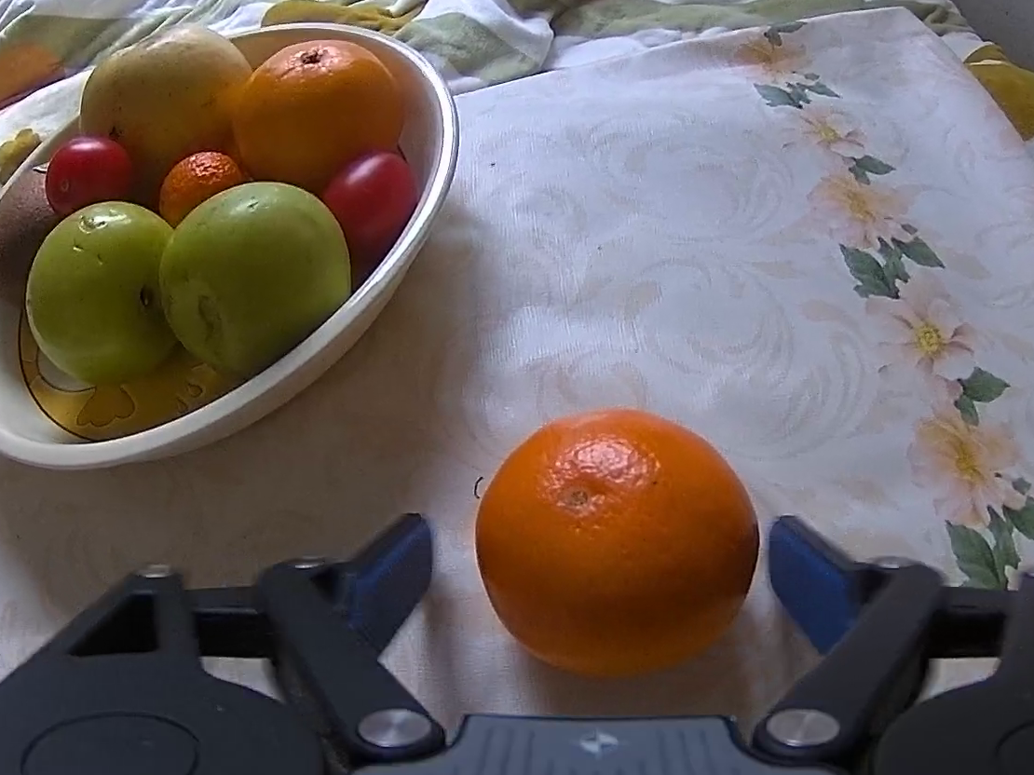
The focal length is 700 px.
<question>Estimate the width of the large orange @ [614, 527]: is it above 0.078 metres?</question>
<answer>No</answer>
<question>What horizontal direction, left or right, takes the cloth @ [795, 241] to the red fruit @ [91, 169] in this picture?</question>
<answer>left</answer>
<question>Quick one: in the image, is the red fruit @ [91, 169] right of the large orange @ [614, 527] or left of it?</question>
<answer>left</answer>
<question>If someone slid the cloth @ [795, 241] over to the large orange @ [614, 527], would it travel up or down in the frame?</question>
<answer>down</answer>
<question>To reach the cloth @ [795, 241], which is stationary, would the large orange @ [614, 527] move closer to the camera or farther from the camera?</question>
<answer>farther</answer>
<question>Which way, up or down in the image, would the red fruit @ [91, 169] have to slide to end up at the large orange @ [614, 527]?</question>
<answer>down</answer>
